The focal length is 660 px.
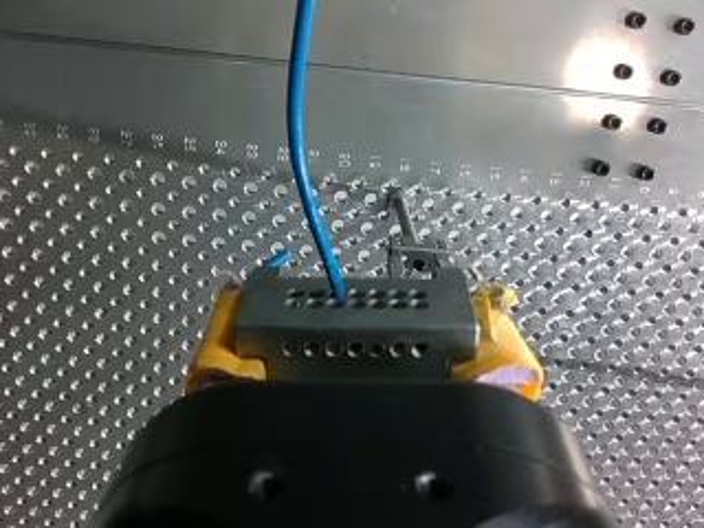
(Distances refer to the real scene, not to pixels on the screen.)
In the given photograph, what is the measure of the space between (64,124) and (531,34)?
0.296m

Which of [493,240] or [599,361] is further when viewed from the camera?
[599,361]

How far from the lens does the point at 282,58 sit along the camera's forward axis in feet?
1.335

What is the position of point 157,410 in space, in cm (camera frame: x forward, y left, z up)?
(49.8, 14.7, -11.1)

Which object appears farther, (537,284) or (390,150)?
(537,284)

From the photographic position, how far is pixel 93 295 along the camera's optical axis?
0.463 m

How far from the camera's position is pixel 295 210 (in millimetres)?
445

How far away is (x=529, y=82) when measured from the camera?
414mm

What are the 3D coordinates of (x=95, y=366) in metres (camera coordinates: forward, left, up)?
(0.483, 0.187, -0.075)

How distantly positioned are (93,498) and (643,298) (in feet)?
1.466

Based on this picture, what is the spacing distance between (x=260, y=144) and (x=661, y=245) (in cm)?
28.1

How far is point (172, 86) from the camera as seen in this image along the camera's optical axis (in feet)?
1.355

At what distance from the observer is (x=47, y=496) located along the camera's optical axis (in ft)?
1.720

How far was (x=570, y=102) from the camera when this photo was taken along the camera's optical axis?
41.9 centimetres

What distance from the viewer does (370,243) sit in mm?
451

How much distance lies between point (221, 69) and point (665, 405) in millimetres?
404

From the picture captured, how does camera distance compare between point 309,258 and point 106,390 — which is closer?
point 309,258
